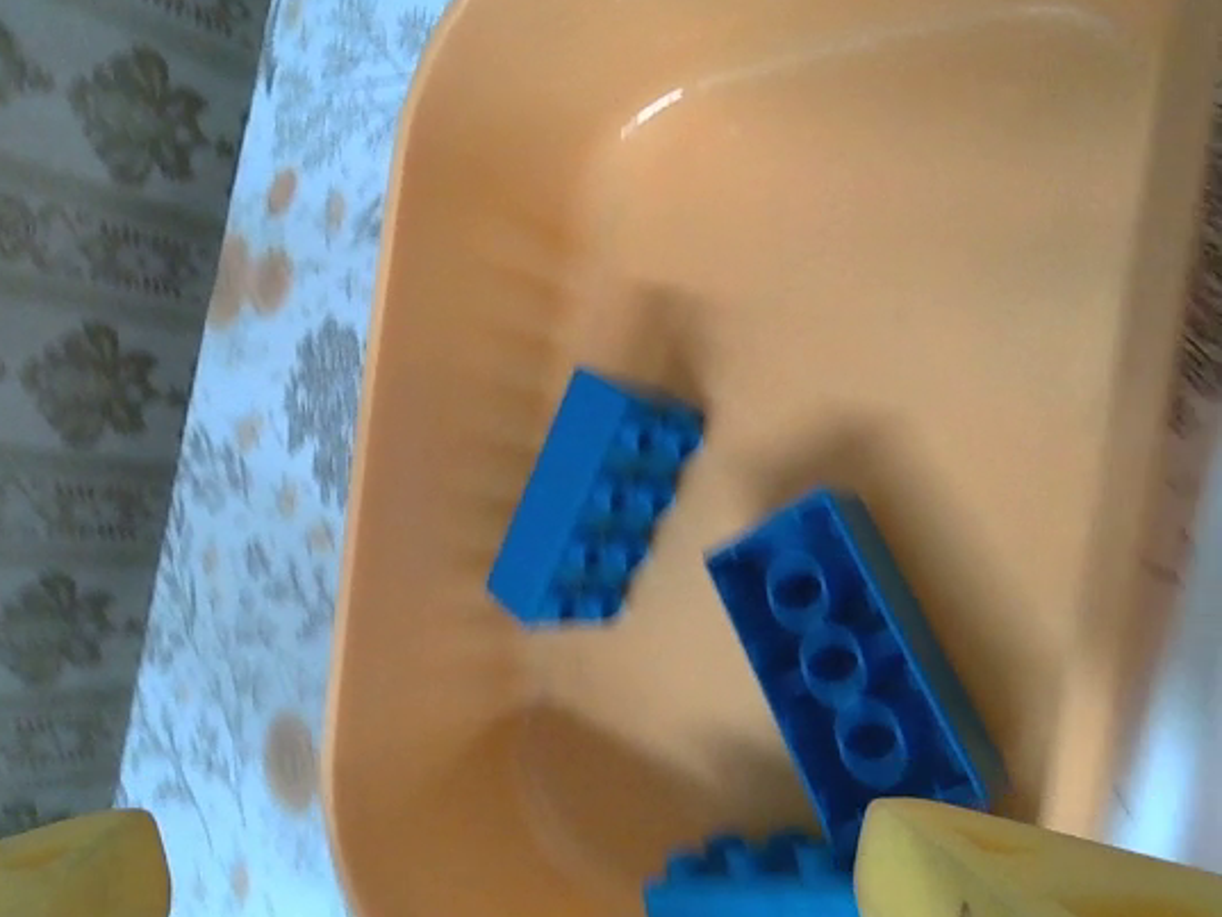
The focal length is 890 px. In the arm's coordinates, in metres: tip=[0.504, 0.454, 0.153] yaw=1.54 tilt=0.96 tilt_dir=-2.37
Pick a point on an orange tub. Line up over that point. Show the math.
Orange tub: at (449, 417)
Going straight down, the gripper lands at: (904, 755)
Offset right in the image ≈ -0.102 m
Offset up in the image ≈ 0.082 m
Image right, in the arm's axes = (cos(yaw), sin(yaw)) = (cos(1.54), sin(1.54)) = (0.031, 1.000)
Image up, in the arm's axes = (-sin(yaw), cos(yaw)) = (-1.000, 0.031)
Move = offset right · image right + offset up · image up = -0.102 · (0.031, 1.000) + 0.082 · (-1.000, 0.031) = (-0.085, -0.099) m
Goal = tip + move = (0.504, 0.454) + (-0.085, -0.099) = (0.419, 0.355) m
Length of the move = √((-0.085)² + (-0.099)²) = 0.130 m
Lined up before moving (within 0.02 m)? 0.130 ≥ 0.02, so no
